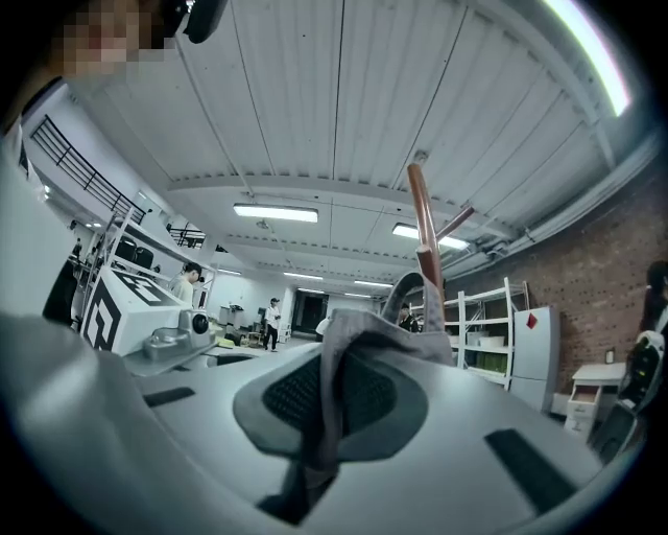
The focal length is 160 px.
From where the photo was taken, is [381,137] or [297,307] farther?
[297,307]

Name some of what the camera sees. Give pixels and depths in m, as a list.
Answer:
- rack (424, 230): 0.248 m

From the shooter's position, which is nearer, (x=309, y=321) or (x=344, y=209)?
(x=344, y=209)

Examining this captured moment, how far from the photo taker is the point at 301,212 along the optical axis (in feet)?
5.69

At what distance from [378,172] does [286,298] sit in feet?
15.43

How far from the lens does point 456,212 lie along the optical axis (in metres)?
1.64

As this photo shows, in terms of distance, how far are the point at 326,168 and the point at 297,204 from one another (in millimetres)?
739

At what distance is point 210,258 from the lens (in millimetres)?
2816

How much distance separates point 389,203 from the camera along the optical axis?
5.400ft

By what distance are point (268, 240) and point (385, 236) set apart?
2479mm

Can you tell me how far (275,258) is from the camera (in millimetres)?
4187

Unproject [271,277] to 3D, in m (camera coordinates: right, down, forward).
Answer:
(-2.211, 0.328, 5.186)

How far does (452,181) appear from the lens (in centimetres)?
135.9

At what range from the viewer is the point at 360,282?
426.9cm

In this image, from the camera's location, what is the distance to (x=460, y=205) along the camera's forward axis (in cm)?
164.0

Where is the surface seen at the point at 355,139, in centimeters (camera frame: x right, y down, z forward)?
(17.5, -115.1, 116.9)

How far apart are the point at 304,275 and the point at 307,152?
3.44 m

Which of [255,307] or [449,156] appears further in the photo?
[255,307]
